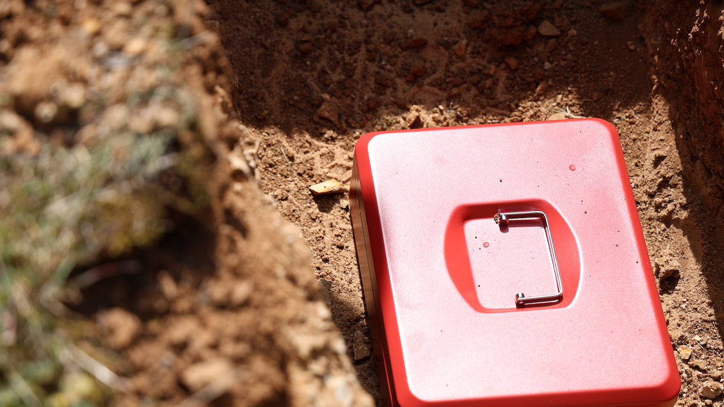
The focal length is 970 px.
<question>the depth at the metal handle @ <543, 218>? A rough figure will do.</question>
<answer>About 28 inches.</answer>
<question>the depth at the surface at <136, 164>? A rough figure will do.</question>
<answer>About 20 inches.</answer>
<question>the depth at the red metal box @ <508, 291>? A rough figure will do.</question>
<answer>About 28 inches.</answer>
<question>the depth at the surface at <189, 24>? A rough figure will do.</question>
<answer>About 21 inches.</answer>
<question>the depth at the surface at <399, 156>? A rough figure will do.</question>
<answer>About 29 inches.</answer>
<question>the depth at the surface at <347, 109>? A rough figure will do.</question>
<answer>About 35 inches.</answer>
